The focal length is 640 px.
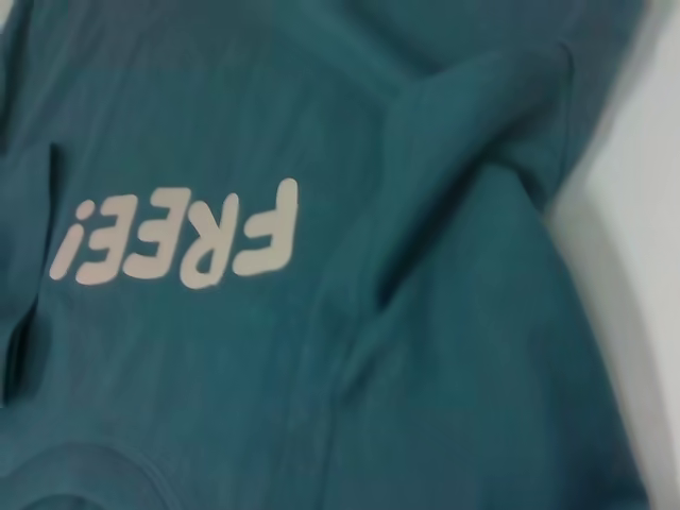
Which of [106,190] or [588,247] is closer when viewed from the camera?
[588,247]

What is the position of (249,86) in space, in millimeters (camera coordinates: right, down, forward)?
(-54, -96, 360)

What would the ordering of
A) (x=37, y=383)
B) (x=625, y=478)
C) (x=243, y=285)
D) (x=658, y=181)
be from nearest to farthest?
(x=625, y=478)
(x=658, y=181)
(x=243, y=285)
(x=37, y=383)

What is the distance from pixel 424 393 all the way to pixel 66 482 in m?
0.187

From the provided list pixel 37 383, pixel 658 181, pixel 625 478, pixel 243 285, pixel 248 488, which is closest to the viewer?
pixel 625 478

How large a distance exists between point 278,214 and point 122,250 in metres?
0.105

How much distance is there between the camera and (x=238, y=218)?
32.4 cm

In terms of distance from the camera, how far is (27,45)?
20.43 inches

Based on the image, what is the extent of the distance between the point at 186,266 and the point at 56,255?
0.109 metres

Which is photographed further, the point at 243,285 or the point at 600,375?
the point at 243,285

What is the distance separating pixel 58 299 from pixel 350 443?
0.214 metres

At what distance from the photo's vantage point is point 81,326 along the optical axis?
35.1 centimetres

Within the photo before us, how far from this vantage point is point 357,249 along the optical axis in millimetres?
277

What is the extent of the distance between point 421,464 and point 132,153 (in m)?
0.267

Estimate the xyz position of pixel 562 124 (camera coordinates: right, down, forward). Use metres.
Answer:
(0.081, -0.050, 0.243)

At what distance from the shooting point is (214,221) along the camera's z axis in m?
0.332

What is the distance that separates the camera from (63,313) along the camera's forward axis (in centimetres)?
36.3

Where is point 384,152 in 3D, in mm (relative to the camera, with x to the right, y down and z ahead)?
(17, -47, 288)

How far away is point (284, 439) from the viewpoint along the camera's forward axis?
10.20 inches

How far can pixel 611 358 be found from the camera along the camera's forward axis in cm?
21.1

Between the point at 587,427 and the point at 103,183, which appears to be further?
the point at 103,183

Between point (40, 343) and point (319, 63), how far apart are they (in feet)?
0.714

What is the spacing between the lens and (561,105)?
0.803ft
